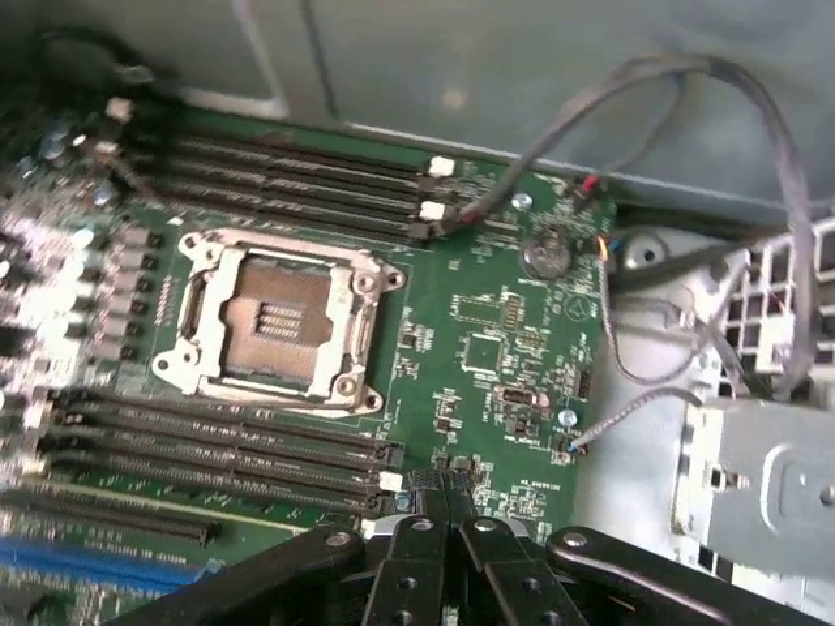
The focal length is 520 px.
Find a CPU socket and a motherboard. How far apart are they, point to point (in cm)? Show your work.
CPU socket: pixel (279, 309), depth ≈ 23.1 cm
Motherboard: pixel (251, 335), depth ≈ 22.8 cm
Difference across the image ≈ 1.7 cm
Depth difference = 23.1 - 22.8 = 0.3 cm
Total distance = √(difference across the image² + depth difference²) = √(1.7² + 0.3²) = 1.7 cm
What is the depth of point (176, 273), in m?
0.233
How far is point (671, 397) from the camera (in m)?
0.248
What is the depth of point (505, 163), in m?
0.241
